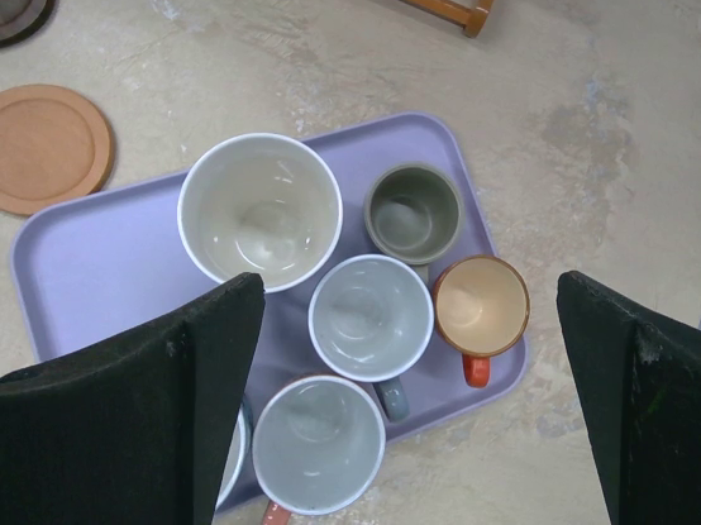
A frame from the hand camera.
Query: Which side should I shove the lavender tray at 117,239 from, left or right, so it slides out of the frame across the more distant side edge? Format: JSON
Result: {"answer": "left"}
Query: Hooking the light orange coaster at 57,154 and towing it leftward across the picture would take it which way, toward the centre or away from the centre? Format: JSON
Result: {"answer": "away from the centre"}
